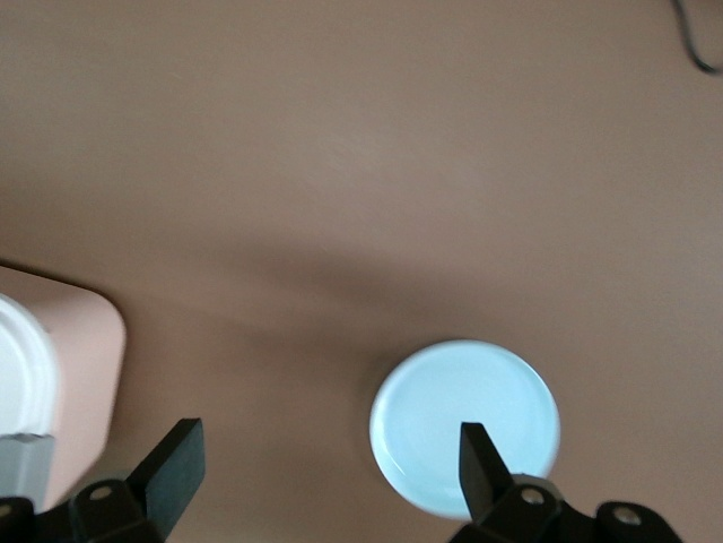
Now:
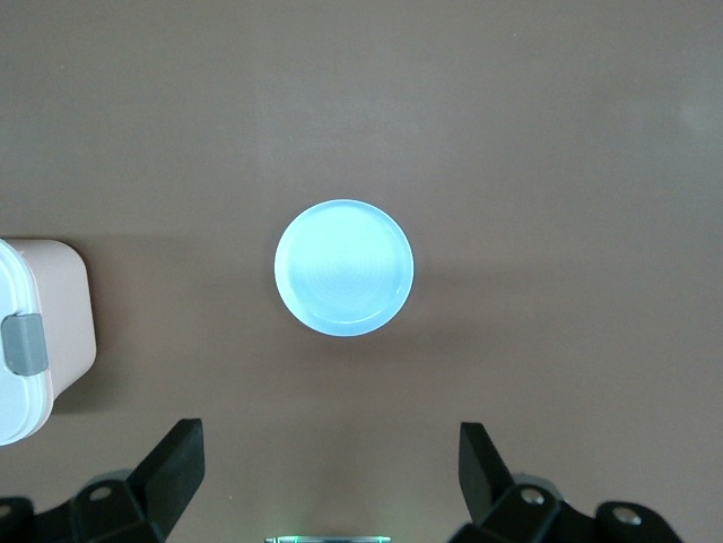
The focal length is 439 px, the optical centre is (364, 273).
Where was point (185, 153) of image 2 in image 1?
[301, 223]
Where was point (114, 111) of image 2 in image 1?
[224, 145]
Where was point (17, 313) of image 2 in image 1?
[23, 433]
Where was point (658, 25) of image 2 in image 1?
out of view
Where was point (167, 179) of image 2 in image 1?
[266, 249]
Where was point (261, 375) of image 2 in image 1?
[309, 523]
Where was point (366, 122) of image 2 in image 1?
[545, 250]
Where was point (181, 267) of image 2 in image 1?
[248, 363]
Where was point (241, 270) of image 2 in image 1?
[325, 389]
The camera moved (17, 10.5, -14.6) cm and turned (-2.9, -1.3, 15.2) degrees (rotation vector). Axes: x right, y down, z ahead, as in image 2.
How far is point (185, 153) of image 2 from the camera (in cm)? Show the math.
Same point in image 1: (301, 223)
Lens distortion: small
Corrected for the turn = (301, 223) rotated by (2.9, 1.3, -15.2) degrees = (297, 218)
Disparity in x = 297 − 185 = 112 px
Pixels from centre = 297 − 364 = -67 px
Depth = (focal length × move right − pixels from centre × move ahead) ÷ disparity = (439 × 17 − (-67) × (-14.6)) ÷ 112 = (7463 − 978.2) ÷ 112 = 6484.8 ÷ 112 = 57.9 cm
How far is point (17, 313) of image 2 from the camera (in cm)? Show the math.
Same point in image 1: (23, 433)
Lens distortion: small
Corrected for the turn = (23, 433) rotated by (2.9, 1.3, -15.2) degrees = (94, 485)
Disparity in y = 485 − 313 = 172 px
Pixels from centre = 485 − 273 = 212 px
Depth = (focal length × move down − pixels from centre × move ahead) ÷ disparity = (439 × 10.5 − 212 × (-14.6)) ÷ 172 = (4609.5 − (-3095.2)) ÷ 172 = 7704.7 ÷ 172 = 44.8 cm
